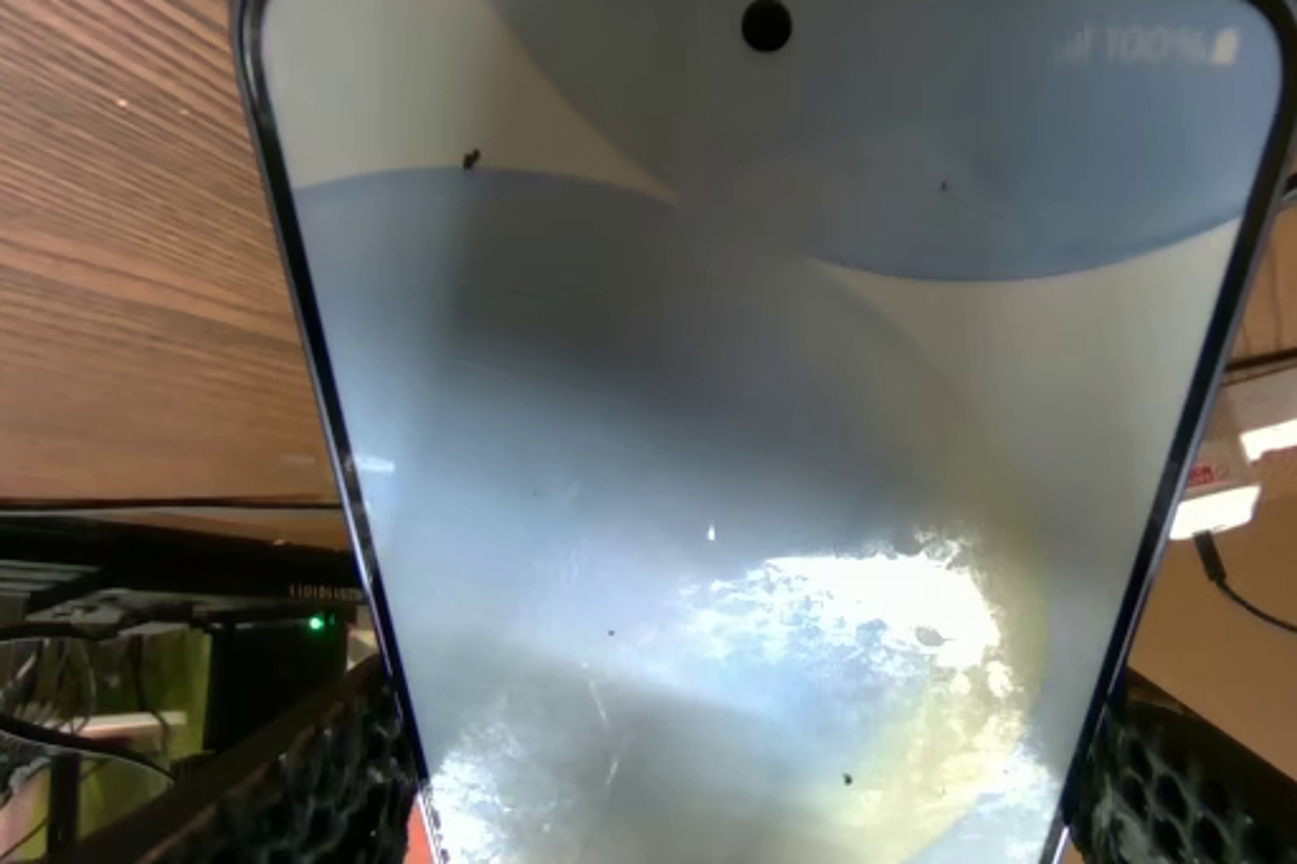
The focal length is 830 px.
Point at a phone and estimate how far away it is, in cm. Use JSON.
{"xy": [773, 231], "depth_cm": 6.3}
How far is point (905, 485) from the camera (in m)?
0.07
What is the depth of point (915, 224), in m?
0.06
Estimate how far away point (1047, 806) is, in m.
0.09
